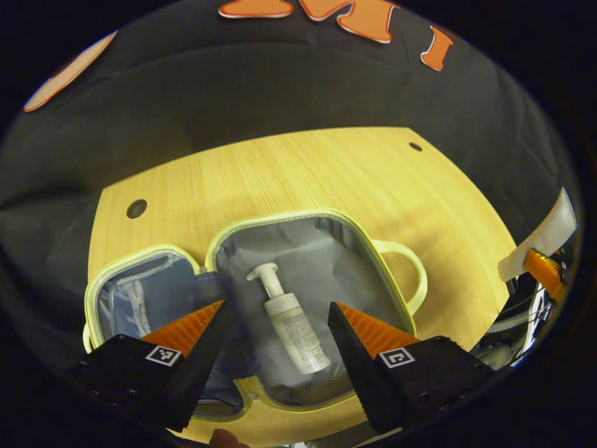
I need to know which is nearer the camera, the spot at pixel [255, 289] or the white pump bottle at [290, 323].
The white pump bottle at [290, 323].
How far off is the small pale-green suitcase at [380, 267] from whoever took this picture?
Approx. 0.266m.
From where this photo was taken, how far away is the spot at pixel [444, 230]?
Approx. 0.417m.
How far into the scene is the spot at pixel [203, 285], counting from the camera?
Approx. 0.226m.
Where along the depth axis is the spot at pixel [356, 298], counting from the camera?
Approx. 0.287m.
